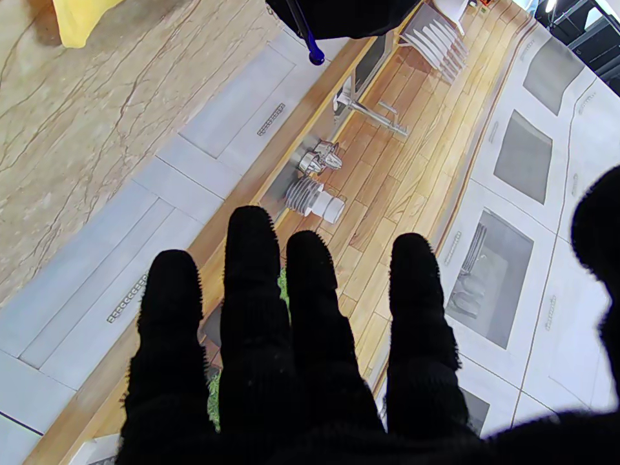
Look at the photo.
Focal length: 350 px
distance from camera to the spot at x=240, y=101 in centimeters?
~59.9 cm
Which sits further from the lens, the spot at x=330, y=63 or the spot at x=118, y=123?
the spot at x=330, y=63
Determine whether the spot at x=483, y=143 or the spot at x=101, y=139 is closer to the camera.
the spot at x=101, y=139
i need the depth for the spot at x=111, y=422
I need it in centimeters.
~42.9 cm
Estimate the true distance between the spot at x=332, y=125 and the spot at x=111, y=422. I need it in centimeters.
~53.4 cm
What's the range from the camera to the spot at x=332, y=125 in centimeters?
~62.0 cm
